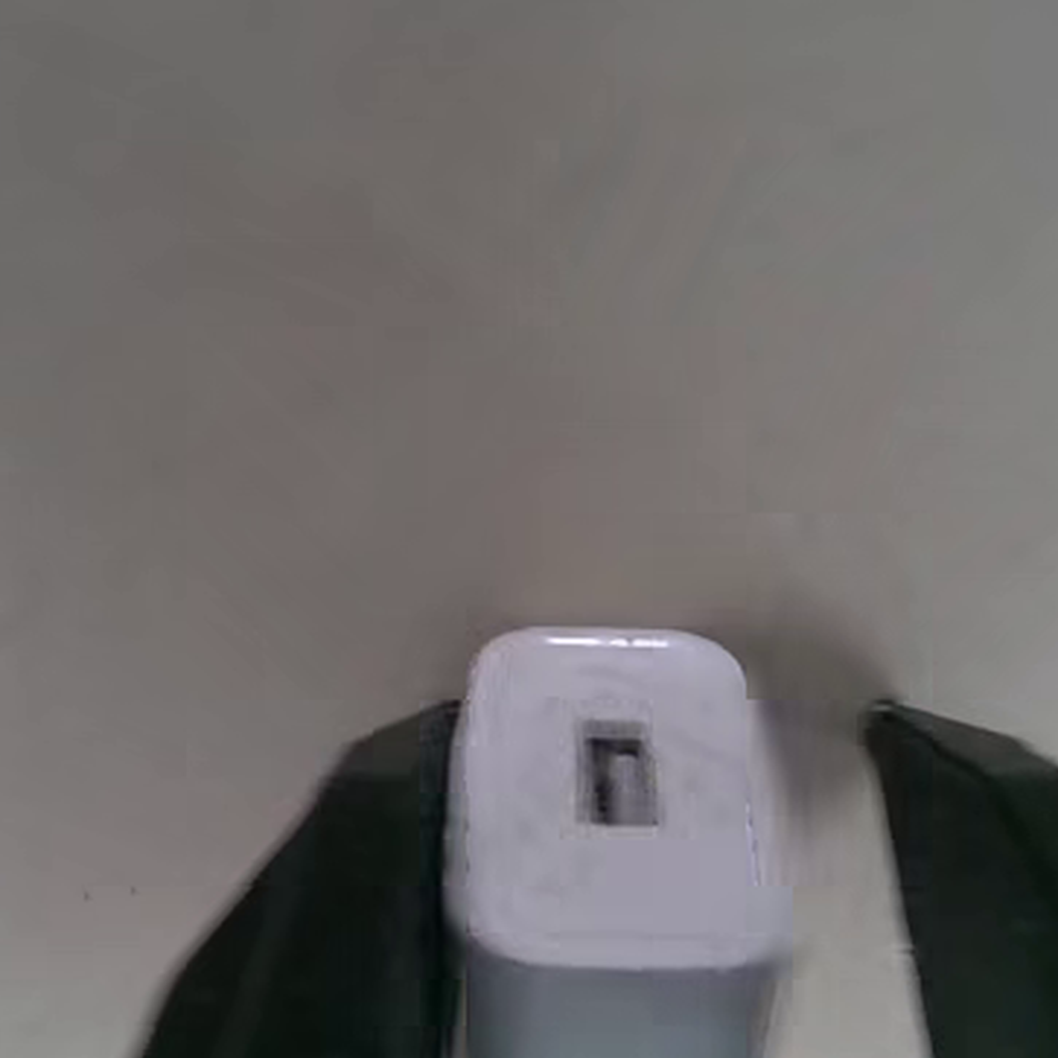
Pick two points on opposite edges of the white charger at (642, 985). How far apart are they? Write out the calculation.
Real size ≈ 2.1 cm
Edge pixels: (467, 985), (773, 985)
Size in the image = 773 - 467 = 306 px
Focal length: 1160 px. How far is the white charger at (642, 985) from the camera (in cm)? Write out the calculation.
Depth = focal length · real size / size in the image = 1160 · 2.1 / 306 = 8.0 cm
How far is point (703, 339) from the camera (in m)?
0.083
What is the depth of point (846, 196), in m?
0.077
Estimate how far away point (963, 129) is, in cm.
7.5
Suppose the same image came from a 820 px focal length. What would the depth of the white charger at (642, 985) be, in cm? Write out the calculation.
Depth = focal length · real size / size in the image = 820 · 2.1 / 306 = 5.6 cm
